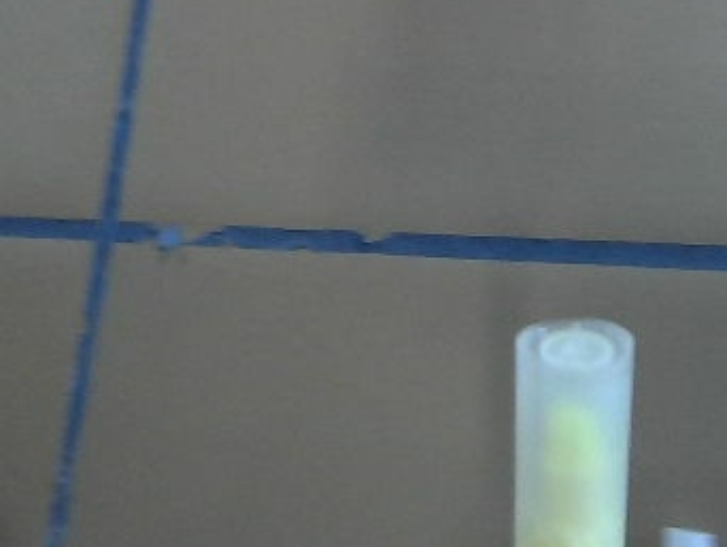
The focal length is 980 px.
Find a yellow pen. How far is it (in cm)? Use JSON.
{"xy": [572, 365], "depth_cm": 14.1}
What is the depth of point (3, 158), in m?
0.479
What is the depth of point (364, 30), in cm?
44.8
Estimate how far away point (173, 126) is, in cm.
45.9
